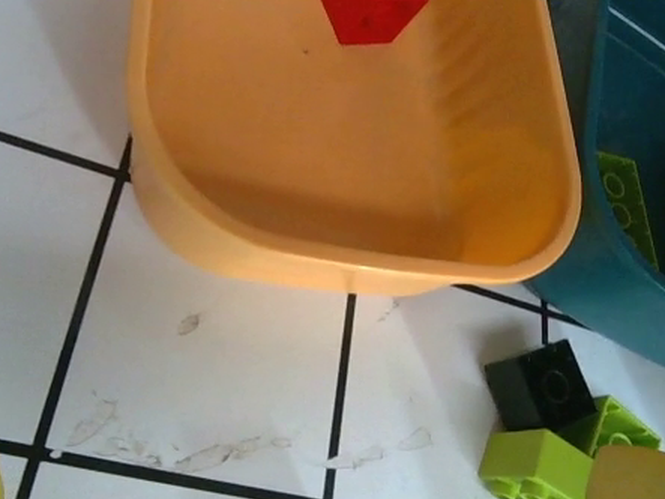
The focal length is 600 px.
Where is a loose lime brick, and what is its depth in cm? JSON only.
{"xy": [538, 472], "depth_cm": 20.9}
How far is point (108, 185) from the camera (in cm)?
21.8
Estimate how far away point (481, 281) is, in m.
0.184
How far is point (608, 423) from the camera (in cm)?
24.6
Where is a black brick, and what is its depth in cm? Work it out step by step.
Pixel: (539, 384)
Endpoints: (495, 407), (582, 378)
Size in pixels = √((582 − 495)² + (407 − 378)²) = 92 px
Physical size ≈ 3.7 cm
Distance = focal length × physical size ÷ size in pixels = 600 × 3.7 ÷ 92 = 24.1 cm
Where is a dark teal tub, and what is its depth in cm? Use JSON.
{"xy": [647, 74], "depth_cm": 36.7}
